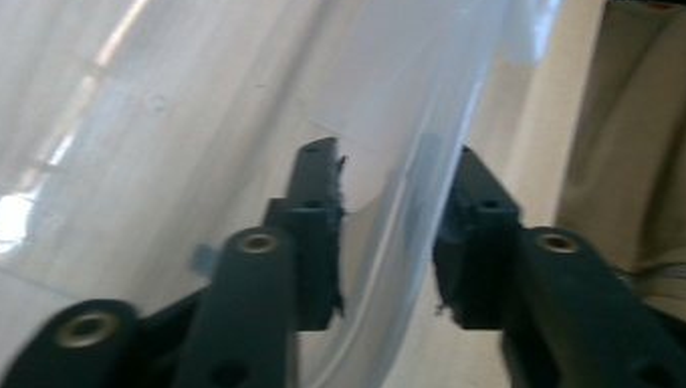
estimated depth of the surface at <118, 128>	15.7cm
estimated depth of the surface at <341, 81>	18.1cm
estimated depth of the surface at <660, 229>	20.4cm
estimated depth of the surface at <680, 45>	25.2cm
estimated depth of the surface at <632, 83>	24.8cm
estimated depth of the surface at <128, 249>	15.1cm
